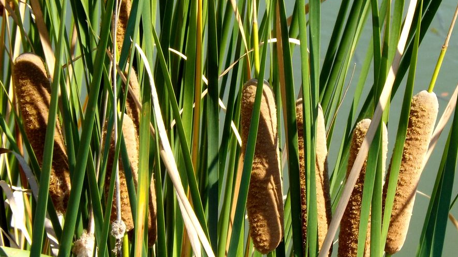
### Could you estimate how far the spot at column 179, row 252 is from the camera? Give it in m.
1.120 metres

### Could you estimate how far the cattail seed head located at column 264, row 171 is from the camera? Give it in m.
0.910 metres

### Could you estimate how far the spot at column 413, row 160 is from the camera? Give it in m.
0.943 metres

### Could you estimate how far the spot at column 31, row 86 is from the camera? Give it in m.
0.920 metres

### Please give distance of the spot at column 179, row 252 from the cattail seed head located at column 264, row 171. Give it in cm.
24.7 centimetres

